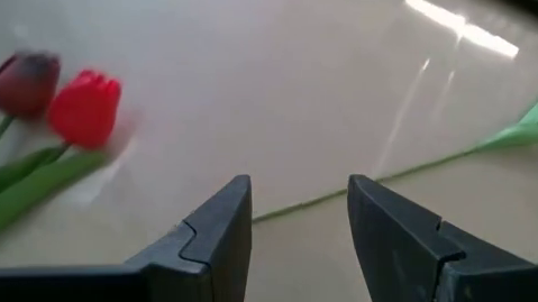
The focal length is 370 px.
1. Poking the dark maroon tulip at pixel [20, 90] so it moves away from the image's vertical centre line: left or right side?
Right.
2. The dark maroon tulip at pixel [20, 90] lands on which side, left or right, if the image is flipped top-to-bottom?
Left.
